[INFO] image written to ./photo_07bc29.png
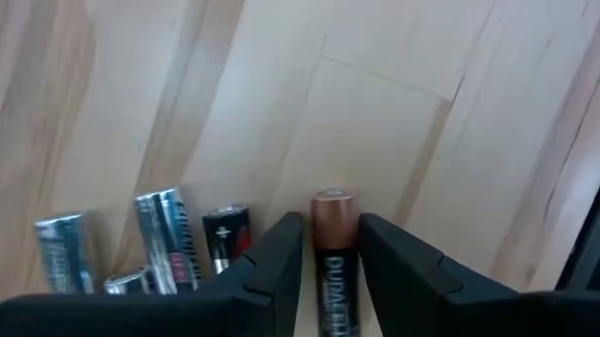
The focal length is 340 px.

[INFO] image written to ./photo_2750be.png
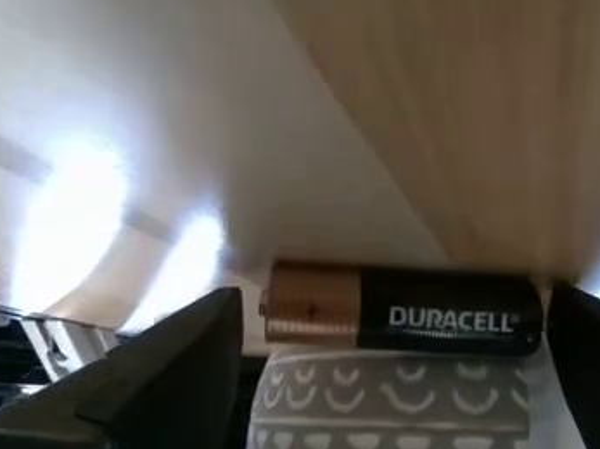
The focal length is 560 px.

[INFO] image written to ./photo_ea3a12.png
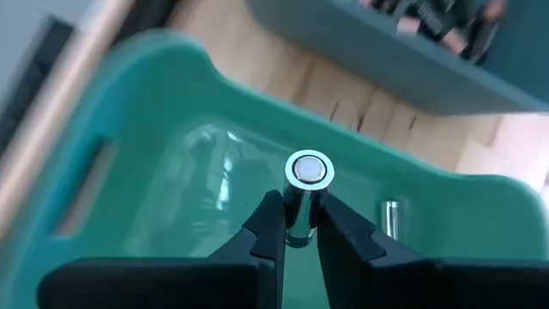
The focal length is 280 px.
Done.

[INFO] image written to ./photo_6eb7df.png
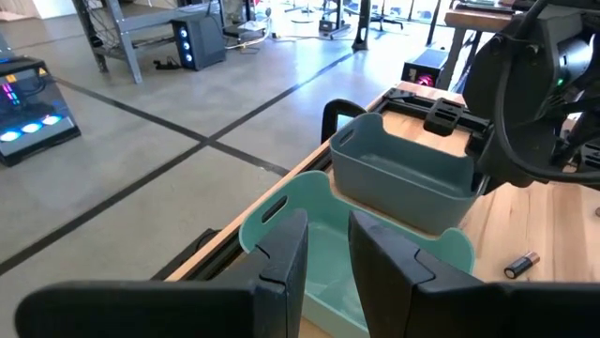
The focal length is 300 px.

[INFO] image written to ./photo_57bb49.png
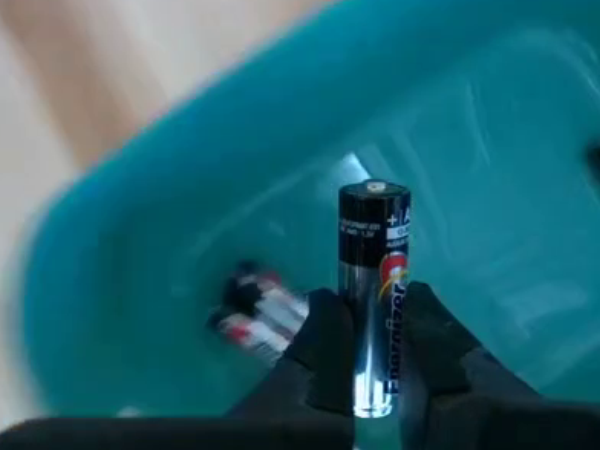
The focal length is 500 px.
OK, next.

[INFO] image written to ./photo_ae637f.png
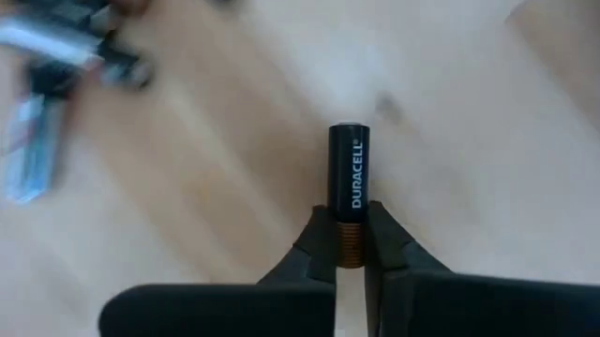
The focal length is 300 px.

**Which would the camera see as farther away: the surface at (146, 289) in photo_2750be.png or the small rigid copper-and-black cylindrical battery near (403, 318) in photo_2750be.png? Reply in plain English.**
The surface at (146, 289) in photo_2750be.png is further.

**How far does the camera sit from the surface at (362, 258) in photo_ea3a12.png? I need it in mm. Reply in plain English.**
Maybe 60 mm.

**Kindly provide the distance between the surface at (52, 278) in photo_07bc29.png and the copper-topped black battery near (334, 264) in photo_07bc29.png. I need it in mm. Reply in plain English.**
Just about 79 mm.

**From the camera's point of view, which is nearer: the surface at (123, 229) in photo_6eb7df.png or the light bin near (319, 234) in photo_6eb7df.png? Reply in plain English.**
It's the light bin near (319, 234) in photo_6eb7df.png.

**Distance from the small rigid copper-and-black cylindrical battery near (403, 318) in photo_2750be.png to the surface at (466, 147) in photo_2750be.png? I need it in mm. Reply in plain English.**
I get 43 mm.

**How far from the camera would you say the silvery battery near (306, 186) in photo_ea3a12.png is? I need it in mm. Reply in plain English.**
I'd say 76 mm.

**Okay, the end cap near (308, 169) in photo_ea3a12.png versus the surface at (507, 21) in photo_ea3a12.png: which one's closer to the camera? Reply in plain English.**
The end cap near (308, 169) in photo_ea3a12.png is nearer the lens.

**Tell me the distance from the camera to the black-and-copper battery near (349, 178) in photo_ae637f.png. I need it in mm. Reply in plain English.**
It's 96 mm away.

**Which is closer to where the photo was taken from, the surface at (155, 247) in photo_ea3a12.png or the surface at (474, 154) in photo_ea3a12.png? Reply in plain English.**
It looks like the surface at (155, 247) in photo_ea3a12.png is nearer.

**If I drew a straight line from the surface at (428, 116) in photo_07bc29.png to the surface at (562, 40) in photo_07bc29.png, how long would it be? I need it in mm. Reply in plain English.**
Roughly 39 mm.

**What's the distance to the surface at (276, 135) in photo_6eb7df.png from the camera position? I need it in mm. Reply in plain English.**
Around 2200 mm.

